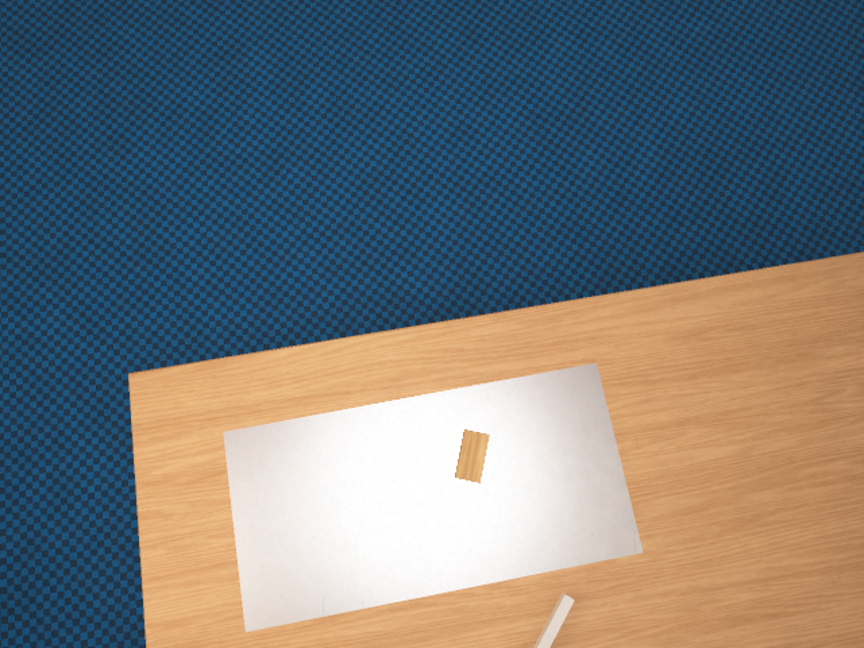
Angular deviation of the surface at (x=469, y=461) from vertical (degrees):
90°
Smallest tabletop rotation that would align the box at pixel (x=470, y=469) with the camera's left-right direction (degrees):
78°
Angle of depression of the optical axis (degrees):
77°
